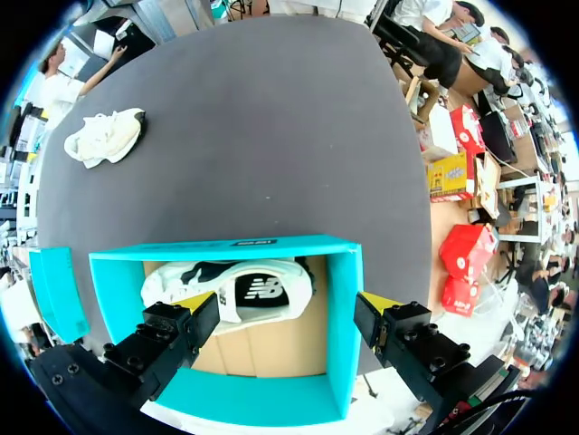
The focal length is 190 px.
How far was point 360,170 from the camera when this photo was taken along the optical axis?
1.030ft

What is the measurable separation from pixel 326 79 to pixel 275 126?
0.540 feet

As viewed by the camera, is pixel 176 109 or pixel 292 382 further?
pixel 176 109

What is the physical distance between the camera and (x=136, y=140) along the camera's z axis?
0.278 meters

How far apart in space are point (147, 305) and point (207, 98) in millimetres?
410

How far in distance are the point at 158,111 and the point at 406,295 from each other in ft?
2.199

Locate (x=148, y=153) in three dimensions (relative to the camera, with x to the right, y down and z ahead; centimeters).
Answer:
(-29.3, -14.3, 30.7)

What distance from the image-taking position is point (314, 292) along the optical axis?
0.988 feet

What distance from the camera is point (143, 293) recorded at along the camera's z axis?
240mm

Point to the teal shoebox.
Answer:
[344,298]

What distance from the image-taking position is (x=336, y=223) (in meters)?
0.312

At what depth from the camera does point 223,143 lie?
31.0cm

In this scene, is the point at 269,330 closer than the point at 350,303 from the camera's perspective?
No

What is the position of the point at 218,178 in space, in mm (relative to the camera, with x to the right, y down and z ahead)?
(-119, -73, 309)

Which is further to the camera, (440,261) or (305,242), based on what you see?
(440,261)

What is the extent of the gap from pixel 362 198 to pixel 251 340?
0.324 metres

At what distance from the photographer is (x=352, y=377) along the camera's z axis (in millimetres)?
169

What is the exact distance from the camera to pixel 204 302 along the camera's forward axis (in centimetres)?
9.0
